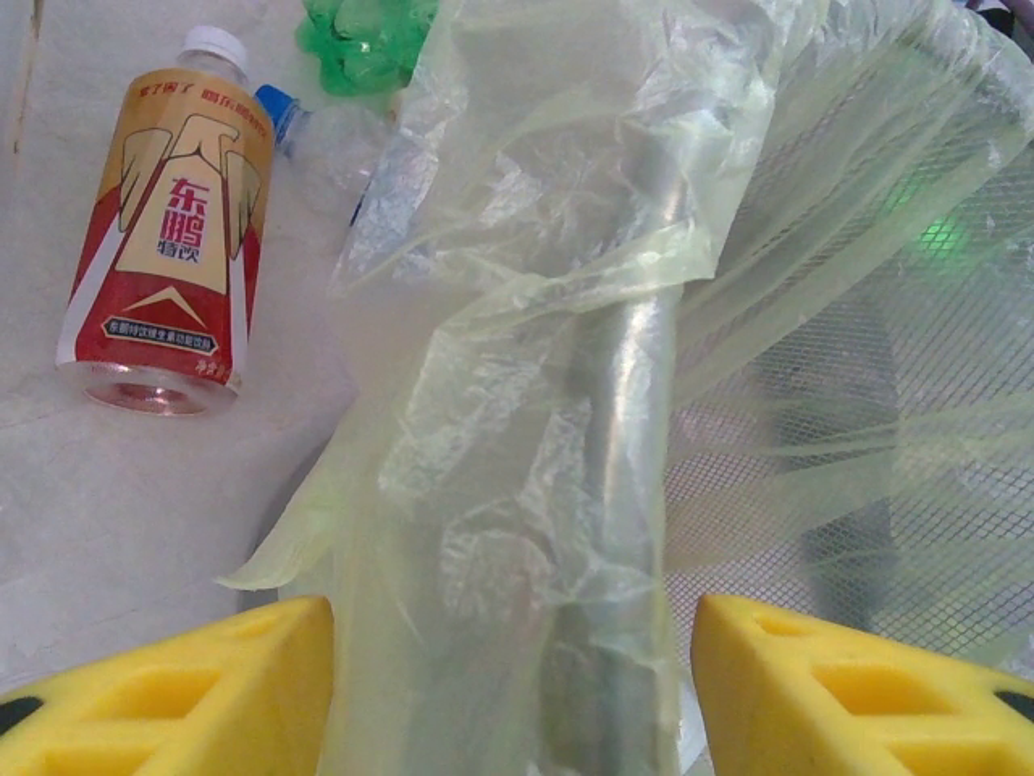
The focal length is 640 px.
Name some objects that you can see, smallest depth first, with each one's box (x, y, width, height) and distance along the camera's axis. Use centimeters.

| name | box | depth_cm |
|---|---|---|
| red and gold bottle | [57, 27, 218, 388] | 23.6 |
| clear bottle blue cap | [255, 84, 44, 62] | 32.6 |
| green plastic bottle | [296, 0, 142, 95] | 34.3 |

